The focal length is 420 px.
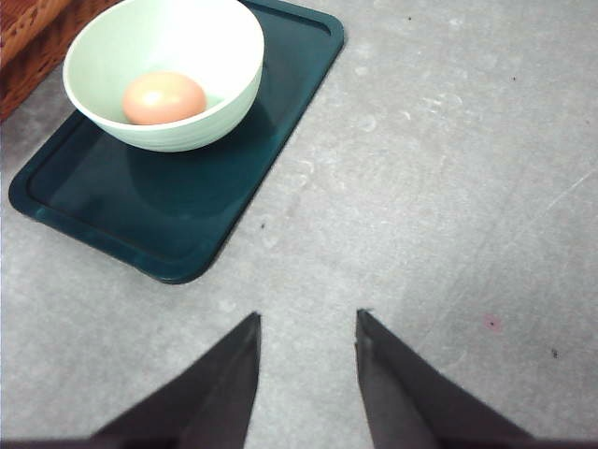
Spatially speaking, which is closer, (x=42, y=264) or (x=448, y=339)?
(x=448, y=339)

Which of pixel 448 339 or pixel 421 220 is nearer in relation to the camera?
pixel 448 339

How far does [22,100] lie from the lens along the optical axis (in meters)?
0.347

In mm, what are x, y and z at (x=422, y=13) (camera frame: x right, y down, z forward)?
(105, -189, 384)

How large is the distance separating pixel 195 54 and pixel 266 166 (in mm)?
111

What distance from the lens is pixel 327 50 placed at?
356mm

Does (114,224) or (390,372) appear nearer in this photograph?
(390,372)

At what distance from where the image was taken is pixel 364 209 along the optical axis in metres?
0.296

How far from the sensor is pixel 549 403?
23.7cm

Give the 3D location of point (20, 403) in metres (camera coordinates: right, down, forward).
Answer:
(-0.166, 0.104, 0.244)

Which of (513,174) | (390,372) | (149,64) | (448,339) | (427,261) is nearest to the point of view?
(390,372)

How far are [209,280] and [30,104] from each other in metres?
0.225

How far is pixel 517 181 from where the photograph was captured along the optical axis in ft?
0.990

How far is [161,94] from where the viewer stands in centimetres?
28.3

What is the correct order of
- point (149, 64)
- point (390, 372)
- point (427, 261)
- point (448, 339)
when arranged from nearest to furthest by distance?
point (390, 372)
point (448, 339)
point (427, 261)
point (149, 64)

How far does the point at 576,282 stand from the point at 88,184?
33.5 centimetres

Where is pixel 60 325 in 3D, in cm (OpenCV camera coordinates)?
(-15.3, 6.3, 26.4)

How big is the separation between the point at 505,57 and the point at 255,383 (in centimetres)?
35.3

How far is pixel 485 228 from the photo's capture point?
286mm

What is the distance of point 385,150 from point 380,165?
14mm

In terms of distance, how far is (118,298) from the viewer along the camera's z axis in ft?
0.889

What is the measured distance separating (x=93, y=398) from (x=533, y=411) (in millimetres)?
248

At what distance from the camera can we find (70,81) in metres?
0.276
